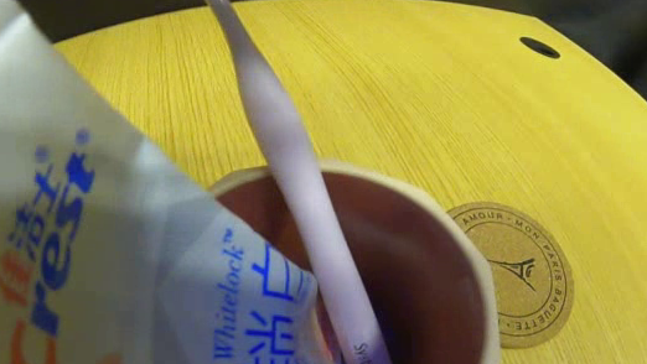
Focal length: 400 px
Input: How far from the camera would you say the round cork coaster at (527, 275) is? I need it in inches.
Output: Looks like 7.7in.
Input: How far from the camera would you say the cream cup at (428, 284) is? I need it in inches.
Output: Looks like 3.9in.
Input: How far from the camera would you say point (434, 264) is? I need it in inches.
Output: Looks like 3.8in.
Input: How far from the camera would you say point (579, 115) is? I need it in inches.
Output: Looks like 12.9in.
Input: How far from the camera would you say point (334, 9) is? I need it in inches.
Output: Looks like 15.5in.
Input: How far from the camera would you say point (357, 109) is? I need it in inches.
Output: Looks like 10.7in.
